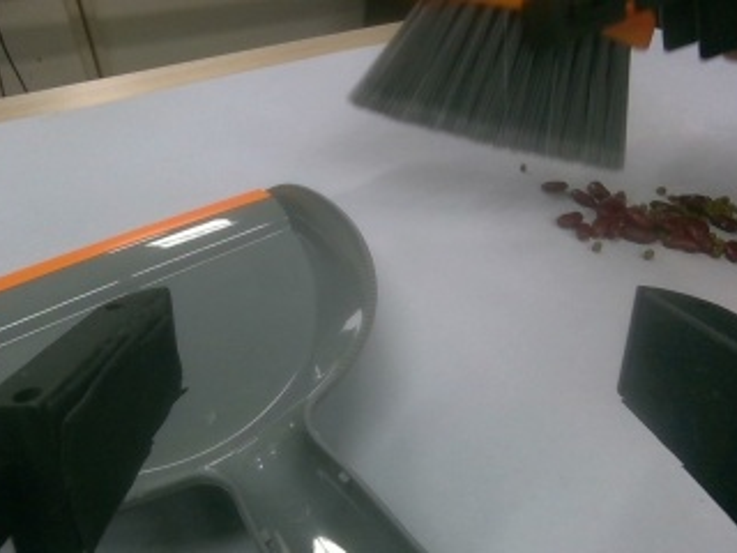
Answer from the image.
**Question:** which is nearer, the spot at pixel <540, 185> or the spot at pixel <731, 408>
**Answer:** the spot at pixel <731, 408>

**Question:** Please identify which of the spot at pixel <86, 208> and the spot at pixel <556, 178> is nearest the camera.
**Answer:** the spot at pixel <86, 208>

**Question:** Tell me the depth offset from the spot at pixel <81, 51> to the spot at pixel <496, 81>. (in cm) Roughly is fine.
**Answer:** -100 cm

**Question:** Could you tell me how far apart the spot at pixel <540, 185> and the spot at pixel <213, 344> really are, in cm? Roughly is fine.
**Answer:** 21 cm

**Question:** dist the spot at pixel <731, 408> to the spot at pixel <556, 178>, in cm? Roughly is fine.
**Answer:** 26 cm

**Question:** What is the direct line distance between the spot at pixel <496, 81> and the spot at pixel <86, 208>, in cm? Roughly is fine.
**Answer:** 22 cm

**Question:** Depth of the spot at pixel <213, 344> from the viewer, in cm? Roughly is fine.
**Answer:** 19 cm

